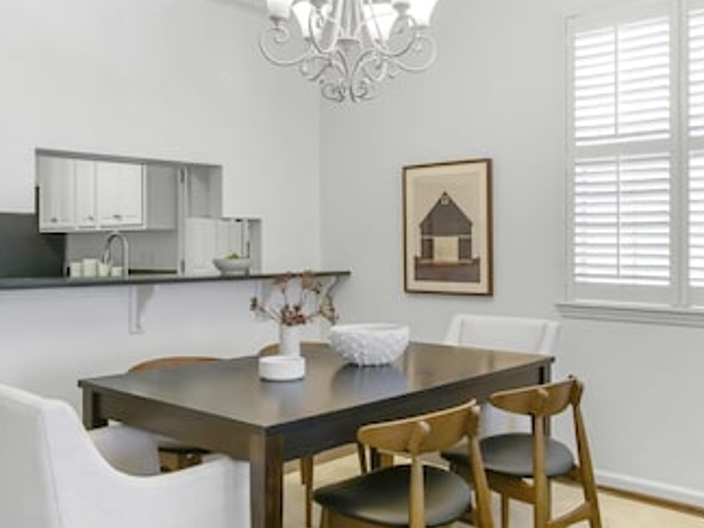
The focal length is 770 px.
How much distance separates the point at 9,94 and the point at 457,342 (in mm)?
2446

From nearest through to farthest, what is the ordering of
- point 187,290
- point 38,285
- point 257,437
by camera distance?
point 257,437 → point 38,285 → point 187,290

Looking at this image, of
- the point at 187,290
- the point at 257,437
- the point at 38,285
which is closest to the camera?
the point at 257,437

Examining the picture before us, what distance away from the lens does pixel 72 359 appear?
3.89 m

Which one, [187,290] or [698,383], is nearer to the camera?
[698,383]

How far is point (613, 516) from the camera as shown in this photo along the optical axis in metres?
3.46

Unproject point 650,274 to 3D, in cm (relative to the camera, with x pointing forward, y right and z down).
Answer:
(368, 143, 5)

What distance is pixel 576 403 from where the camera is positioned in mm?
2614

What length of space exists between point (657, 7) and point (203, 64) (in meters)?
2.48

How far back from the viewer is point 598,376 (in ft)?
12.7

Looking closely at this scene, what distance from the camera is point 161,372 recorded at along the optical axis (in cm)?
280

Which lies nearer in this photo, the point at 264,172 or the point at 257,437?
the point at 257,437

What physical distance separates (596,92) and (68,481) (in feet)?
10.1

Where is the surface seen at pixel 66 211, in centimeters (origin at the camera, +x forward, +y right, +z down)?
(407, -151, -28)

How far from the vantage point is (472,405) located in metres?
2.27

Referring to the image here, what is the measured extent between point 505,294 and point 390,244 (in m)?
0.87

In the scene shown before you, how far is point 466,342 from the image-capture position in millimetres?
3763

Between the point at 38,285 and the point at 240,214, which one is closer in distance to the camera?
the point at 38,285

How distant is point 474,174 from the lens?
4307 mm

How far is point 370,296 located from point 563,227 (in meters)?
1.39

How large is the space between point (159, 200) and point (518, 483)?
9.00ft

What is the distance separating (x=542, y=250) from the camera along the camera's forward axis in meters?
4.07

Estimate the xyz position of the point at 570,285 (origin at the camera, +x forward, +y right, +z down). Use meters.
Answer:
(3.97, 1.13, 0.11)
